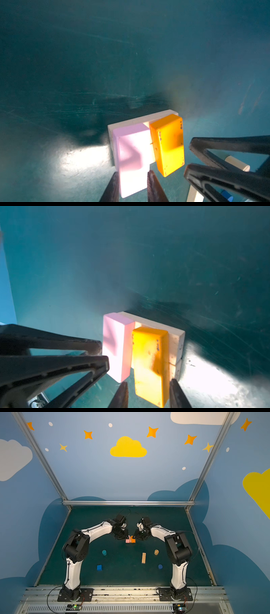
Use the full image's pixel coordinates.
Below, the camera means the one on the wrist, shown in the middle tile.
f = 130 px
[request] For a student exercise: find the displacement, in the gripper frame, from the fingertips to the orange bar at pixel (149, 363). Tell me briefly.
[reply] 0.4 cm to the right, 1.0 cm up and 1.2 cm forward, relative to the hand.
